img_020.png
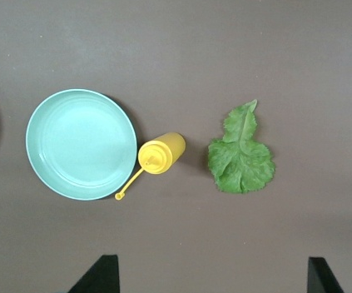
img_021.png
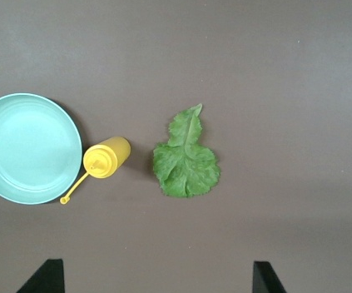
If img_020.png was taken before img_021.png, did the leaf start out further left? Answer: no
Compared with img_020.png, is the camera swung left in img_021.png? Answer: no
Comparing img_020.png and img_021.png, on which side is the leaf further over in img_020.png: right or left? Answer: right
